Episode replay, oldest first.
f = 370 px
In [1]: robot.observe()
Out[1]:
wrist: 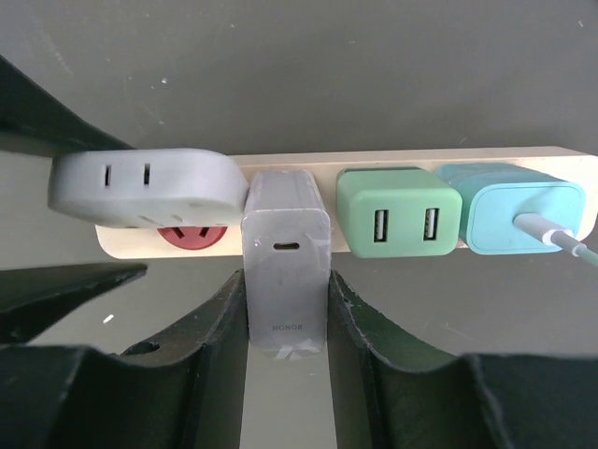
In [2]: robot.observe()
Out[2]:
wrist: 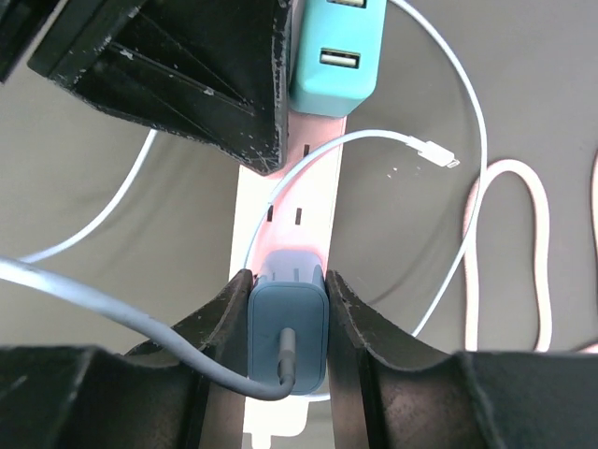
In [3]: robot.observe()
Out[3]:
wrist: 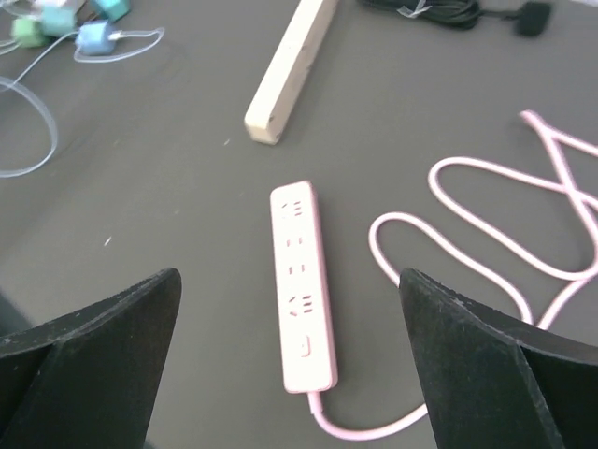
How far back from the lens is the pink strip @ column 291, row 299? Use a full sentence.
From where the picture was taken, the pink strip @ column 291, row 299 is about 34.4 centimetres away.

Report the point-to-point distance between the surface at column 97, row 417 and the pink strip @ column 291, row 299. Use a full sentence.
From the surface at column 97, row 417 to the pink strip @ column 291, row 299 it is 26.0 centimetres.

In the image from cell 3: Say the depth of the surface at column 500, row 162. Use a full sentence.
Looking through the camera, the surface at column 500, row 162 is about 39.6 centimetres away.

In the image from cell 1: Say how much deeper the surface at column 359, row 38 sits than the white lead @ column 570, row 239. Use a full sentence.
The surface at column 359, row 38 sits deeper in the scene than the white lead @ column 570, row 239, by 6.5 centimetres.

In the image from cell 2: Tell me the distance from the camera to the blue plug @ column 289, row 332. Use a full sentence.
The blue plug @ column 289, row 332 lies at roughly 11.8 centimetres from the camera.

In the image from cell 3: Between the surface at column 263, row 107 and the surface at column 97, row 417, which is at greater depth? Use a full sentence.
For the surface at column 263, row 107 versus the surface at column 97, row 417, the deeper object is the surface at column 263, row 107.

